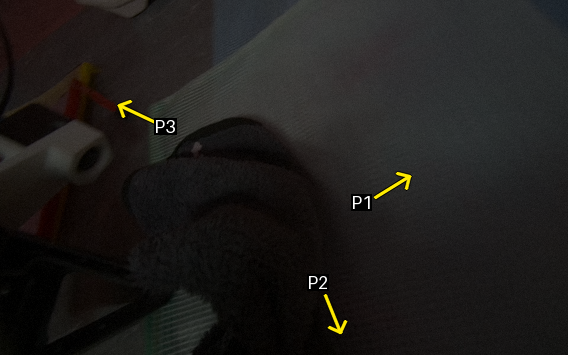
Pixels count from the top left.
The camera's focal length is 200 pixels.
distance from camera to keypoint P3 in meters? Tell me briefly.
Keypoint P3 lies at roughly 0.206 metres from the camera.

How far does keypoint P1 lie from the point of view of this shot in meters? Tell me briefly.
In this image, the depth of keypoint P1 is roughly 0.093 metres.

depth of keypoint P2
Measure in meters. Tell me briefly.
Keypoint P2 has a depth from the camera of 0.093 metres.

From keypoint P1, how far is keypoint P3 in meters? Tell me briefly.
Measured in 3D, the distance from keypoint P1 to keypoint P3 is 0.263 metres.

